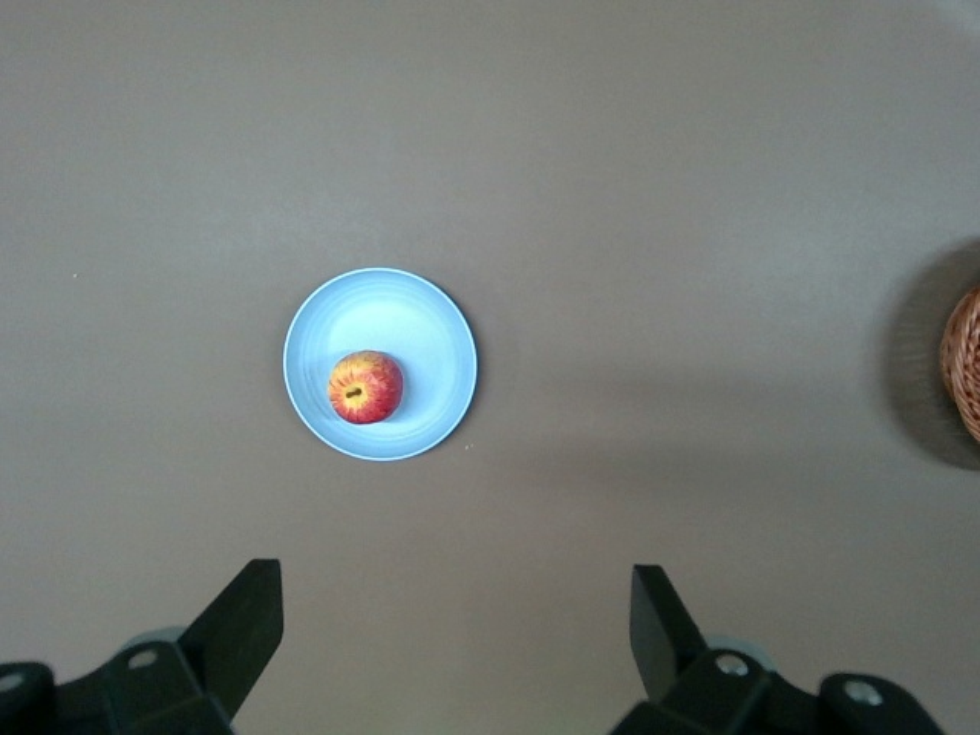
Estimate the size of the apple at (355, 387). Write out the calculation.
Actual span ≈ 7.1 cm
Edges: (328, 387), (401, 387)
Span in the image = 401 − 328 = 73 px
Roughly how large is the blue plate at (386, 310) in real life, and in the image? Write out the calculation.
Actual span ≈ 19.9 cm
Edges: (380, 268), (380, 460)
Span in the image = 460 − 268 = 192 px
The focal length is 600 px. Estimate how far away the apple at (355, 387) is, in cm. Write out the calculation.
Depth = focal length × actual span ÷ span in the image = 600 × 7.1 ÷ 73 = 58.4 cm
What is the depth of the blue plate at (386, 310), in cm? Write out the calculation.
Depth = focal length × actual span ÷ span in the image = 600 × 19.9 ÷ 192 = 62.2 cm
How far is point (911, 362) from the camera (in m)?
0.63
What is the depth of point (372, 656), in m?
0.68
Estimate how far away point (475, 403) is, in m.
0.64
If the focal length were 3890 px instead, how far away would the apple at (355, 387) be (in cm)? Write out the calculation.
Depth = focal length × actual span ÷ span in the image = 3890 × 7.1 ÷ 73 = 378.3 cm
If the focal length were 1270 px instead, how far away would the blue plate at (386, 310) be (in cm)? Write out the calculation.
Depth = focal length × actual span ÷ span in the image = 1270 × 19.9 ÷ 192 = 131.6 cm
